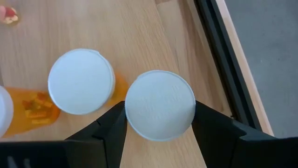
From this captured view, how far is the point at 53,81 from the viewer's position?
0.334 ft

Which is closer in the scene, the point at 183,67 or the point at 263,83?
the point at 183,67

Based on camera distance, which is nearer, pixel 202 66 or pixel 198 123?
pixel 198 123

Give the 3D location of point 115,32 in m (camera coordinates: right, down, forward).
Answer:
(-0.038, -0.057, 0.172)

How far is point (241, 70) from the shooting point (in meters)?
0.187

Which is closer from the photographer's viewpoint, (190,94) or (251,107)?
(190,94)

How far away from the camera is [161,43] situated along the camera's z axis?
168 millimetres

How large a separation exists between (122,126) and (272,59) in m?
1.267

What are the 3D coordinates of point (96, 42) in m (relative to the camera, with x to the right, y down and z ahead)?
(-0.059, -0.046, 0.173)

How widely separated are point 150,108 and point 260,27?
1.282 metres

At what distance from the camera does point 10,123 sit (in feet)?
0.346

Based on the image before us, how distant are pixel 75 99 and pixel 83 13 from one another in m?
0.124

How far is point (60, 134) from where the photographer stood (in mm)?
165

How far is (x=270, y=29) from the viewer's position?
1029 millimetres

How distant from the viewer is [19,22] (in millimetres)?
180

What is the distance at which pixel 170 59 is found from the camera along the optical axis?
0.166m

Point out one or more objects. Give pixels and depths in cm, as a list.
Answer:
- white-capped bottle (159, 111): 9.2 cm

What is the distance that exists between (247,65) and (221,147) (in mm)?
173
